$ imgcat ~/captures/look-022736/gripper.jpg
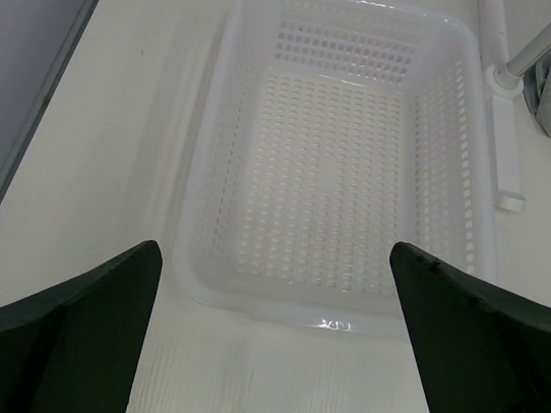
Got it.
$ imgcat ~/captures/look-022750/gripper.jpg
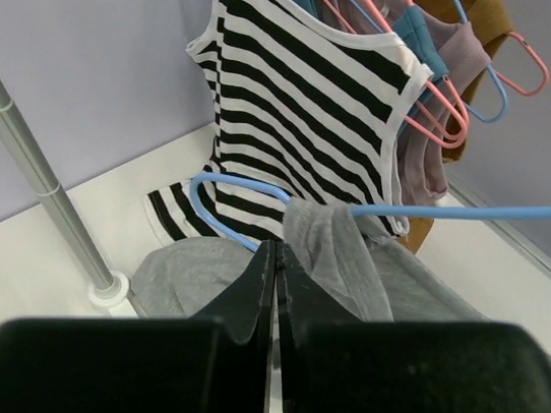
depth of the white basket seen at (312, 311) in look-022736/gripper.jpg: 297 mm
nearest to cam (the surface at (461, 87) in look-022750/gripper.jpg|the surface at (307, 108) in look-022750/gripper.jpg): The surface at (461, 87) in look-022750/gripper.jpg
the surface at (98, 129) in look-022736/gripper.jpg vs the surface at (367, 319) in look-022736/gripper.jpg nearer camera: The surface at (367, 319) in look-022736/gripper.jpg
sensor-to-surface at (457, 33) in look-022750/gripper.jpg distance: 349 mm
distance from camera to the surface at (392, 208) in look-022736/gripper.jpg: 449 mm
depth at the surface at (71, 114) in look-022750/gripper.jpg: 578 mm
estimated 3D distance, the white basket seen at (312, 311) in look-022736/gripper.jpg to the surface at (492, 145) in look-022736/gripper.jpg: 344 mm
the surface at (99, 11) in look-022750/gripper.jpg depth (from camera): 496 mm
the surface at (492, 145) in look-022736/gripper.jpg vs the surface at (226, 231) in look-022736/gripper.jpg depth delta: 90 mm
